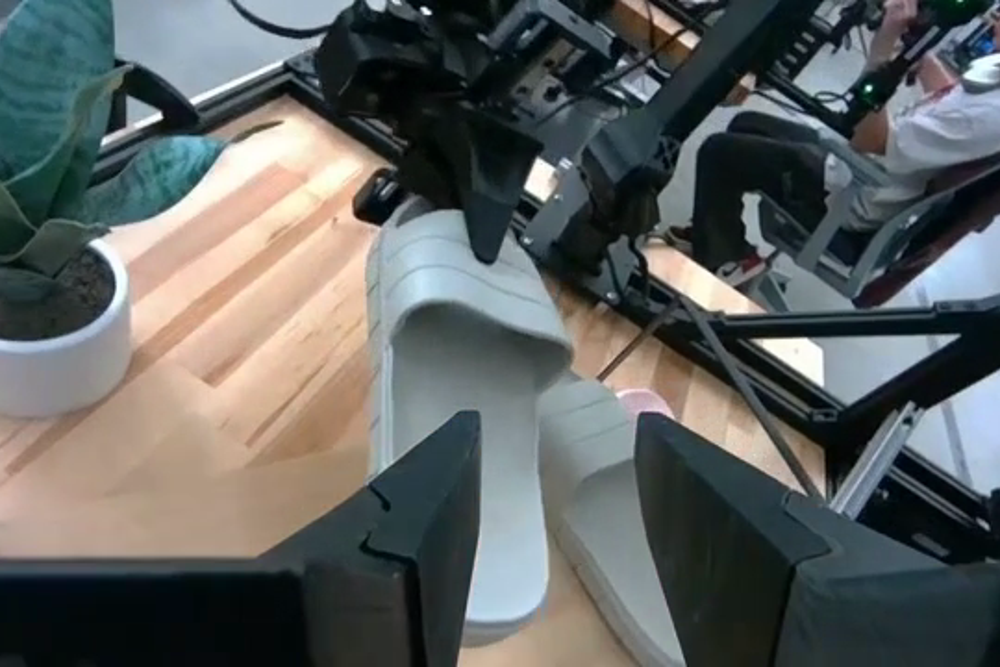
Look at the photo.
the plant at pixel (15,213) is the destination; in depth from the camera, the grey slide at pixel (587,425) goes closer
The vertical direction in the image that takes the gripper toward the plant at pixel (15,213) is up.
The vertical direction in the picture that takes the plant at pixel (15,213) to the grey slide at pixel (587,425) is down.
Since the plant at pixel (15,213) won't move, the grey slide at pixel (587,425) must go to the left in the image to meet it.
